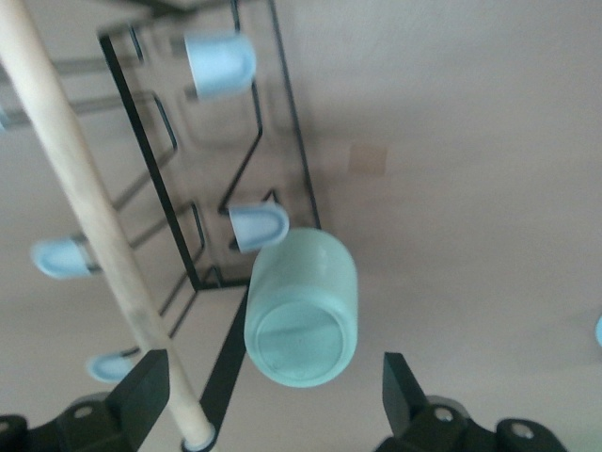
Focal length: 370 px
What depth does the camera see the surface at (x=329, y=309) at (cm)?
18.7
How far off is the surface at (x=329, y=309) from the surface at (x=536, y=358) (cm)?
29.3
The surface at (x=155, y=323) and the surface at (x=584, y=323): which is further from the camera?
surface at (x=584, y=323)
How far do you reckon the surface at (x=155, y=323) is from the surface at (x=584, y=323) (cm)?
37.8
Measure how far the surface at (x=312, y=56) and the surface at (x=358, y=176) are from each other. (Unit: cm)
9.9
Identify whichever of the surface at (x=536, y=358) and the surface at (x=358, y=176) lies farther from the camera.
surface at (x=536, y=358)
In this picture, how far from the camera is the surface at (x=312, y=56) (cm)?
26.6
